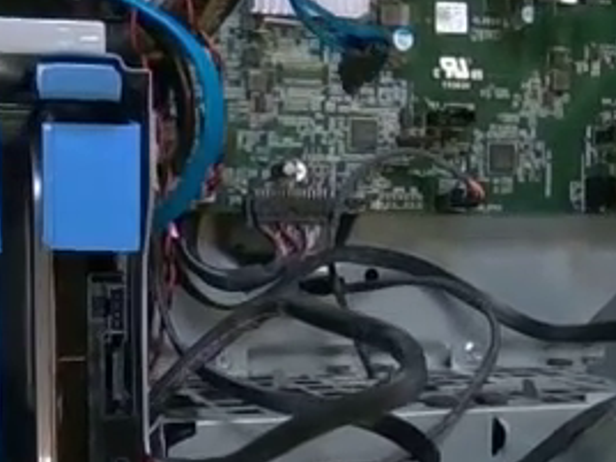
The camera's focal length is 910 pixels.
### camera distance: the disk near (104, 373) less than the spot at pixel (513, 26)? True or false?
True

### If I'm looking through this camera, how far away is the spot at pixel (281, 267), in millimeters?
Approx. 336 mm

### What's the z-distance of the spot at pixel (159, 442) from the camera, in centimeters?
Approx. 24.6 cm

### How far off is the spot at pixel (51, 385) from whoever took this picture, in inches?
Approx. 7.4 in

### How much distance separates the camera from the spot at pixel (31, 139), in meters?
Approx. 0.191 m

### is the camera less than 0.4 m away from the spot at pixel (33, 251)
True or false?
True

